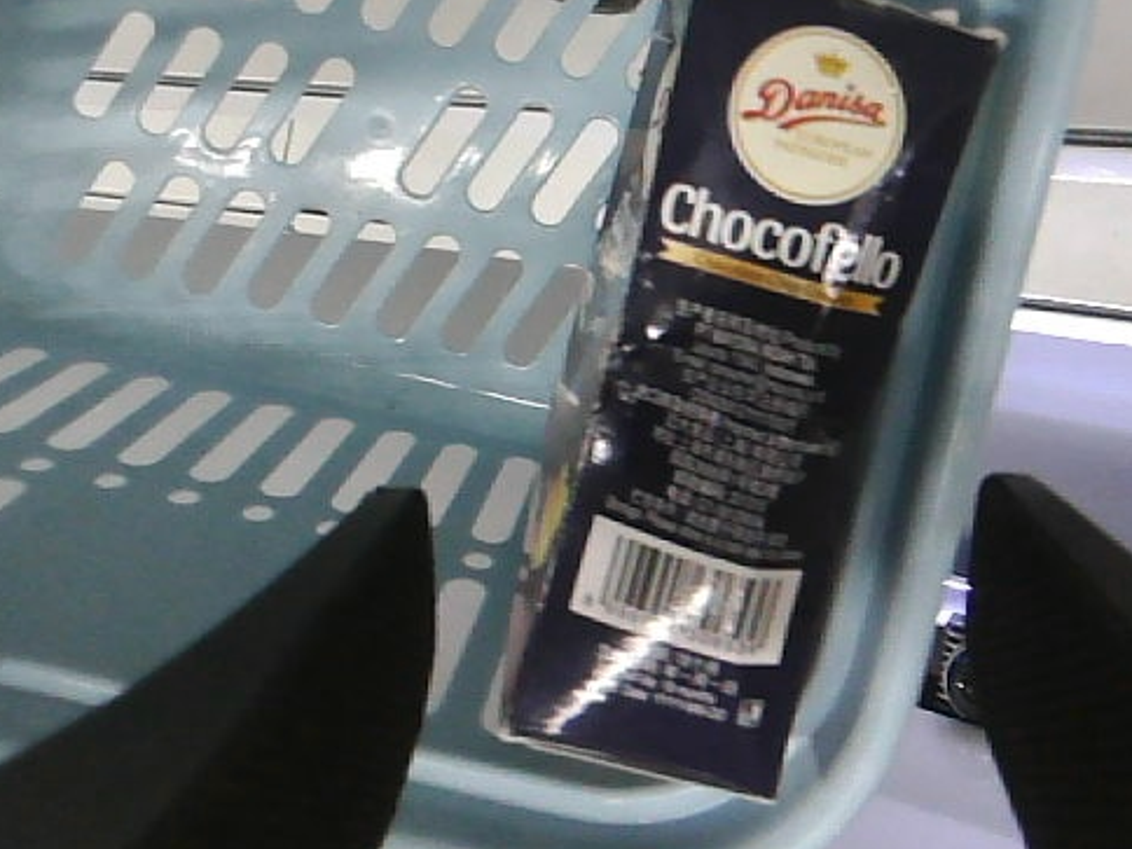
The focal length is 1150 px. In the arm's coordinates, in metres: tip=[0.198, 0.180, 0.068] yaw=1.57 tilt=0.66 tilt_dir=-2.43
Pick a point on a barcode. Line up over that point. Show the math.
Barcode: pixel (681, 592)
Spot straight below the gripper: (810, 541)
Offset right in the picture ≈ -0.017 m
Offset up in the picture ≈ -0.008 m
Picture right, in the arm's axes = (cos(yaw), sin(yaw)) = (cos(1.57), sin(1.57)) = (0.001, 1.000)
Picture up, in the arm's axes = (-sin(yaw), cos(yaw)) = (-1.000, 0.001)
Move = offset right × picture right + offset up × picture up = -0.017 × (0.001, 1.000) + (-0.008) × (-1.000, 0.001) = (0.008, -0.017) m
Goal = tip + move = (0.198, 0.180) + (0.008, -0.017) = (0.206, 0.163) m
Distance to move = √(0.008² + (-0.017)²) = 0.019 m
Lined up to begin with (within 0.02 m)? 0.019 < 0.02, so yes
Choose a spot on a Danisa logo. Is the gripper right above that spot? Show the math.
Danisa logo: pixel (817, 106)
Spot straight below the gripper: (810, 541)
Offset right in the picture ≈ 0.007 m
Offset up in the picture ≈ 0.052 m
Picture right, in the arm's axes = (cos(yaw), sin(yaw)) = (cos(1.57), sin(1.57)) = (0.001, 1.000)
Picture up, in the arm's axes = (-sin(yaw), cos(yaw)) = (-1.000, 0.001)
Move = offset right × picture right + offset up × picture up = 0.007 × (0.001, 1.000) + 0.052 × (-1.000, 0.001) = (-0.052, 0.007) m
Goal = tip + move = (0.198, 0.180) + (-0.052, 0.007) = (0.146, 0.187) m
Distance to move = √((-0.052)² + 0.007²) = 0.052 m
Lined up (within 0.02 m)? 0.052 ≥ 0.02, so no
